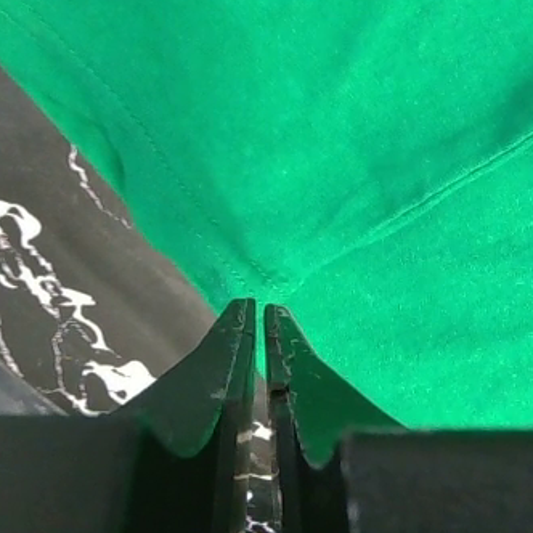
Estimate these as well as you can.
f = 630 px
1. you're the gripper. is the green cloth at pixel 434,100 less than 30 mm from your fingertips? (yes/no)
No
